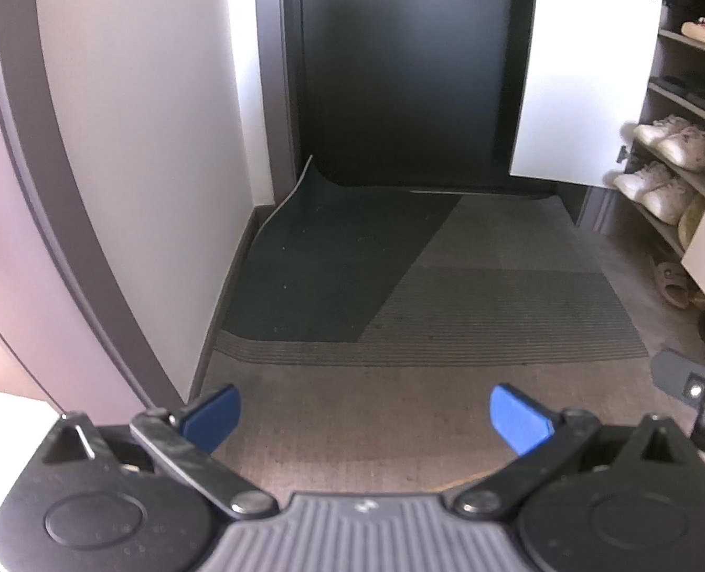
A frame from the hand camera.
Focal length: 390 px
The estimated depth of the point at (x=607, y=486) from the camera is 2.1 in.
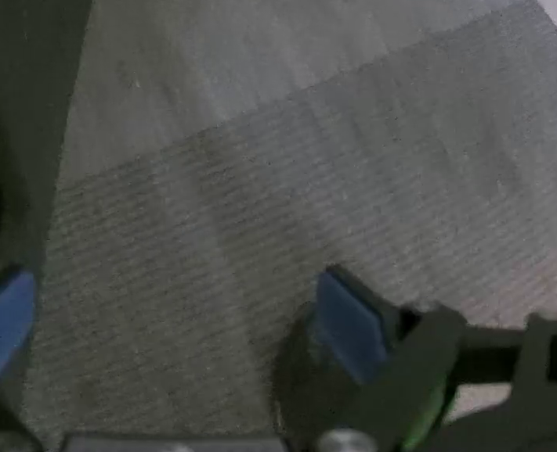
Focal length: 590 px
The estimated depth of the point at (x=156, y=13) from the camera is 19.6 in.
